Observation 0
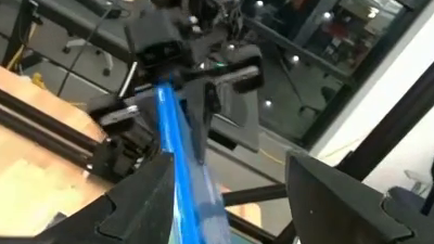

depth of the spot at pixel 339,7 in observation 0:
3.5 meters
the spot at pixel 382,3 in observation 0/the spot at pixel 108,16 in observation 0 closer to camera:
The spot at pixel 108,16 in observation 0
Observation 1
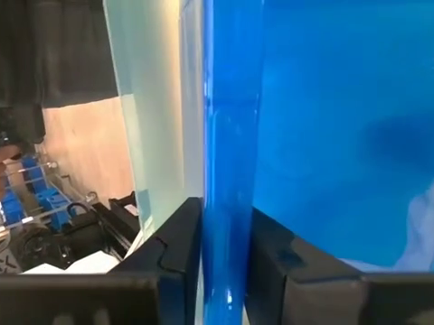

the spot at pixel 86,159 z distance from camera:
3.0 meters
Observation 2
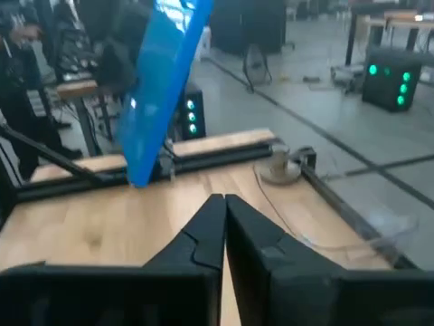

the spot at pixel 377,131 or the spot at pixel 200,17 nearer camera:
The spot at pixel 200,17
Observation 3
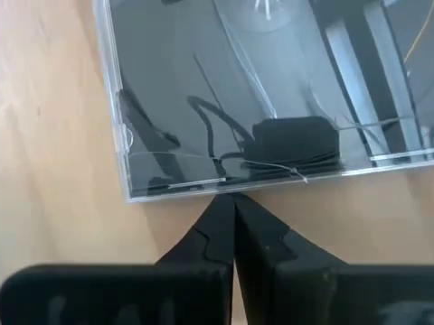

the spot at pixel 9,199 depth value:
0.1 meters
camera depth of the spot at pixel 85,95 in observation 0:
2.4 meters
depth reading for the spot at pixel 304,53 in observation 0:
3.7 meters
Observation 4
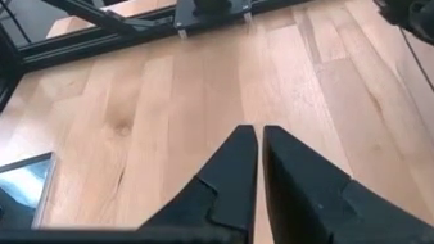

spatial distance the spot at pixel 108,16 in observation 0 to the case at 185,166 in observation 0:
0.9 meters
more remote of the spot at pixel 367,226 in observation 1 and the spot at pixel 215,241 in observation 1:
The spot at pixel 367,226 in observation 1
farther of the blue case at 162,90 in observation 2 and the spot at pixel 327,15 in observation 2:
The spot at pixel 327,15 in observation 2
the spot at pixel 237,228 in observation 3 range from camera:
0.1 meters
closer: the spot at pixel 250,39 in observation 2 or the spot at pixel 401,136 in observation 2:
The spot at pixel 401,136 in observation 2
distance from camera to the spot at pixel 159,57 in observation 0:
0.3 meters
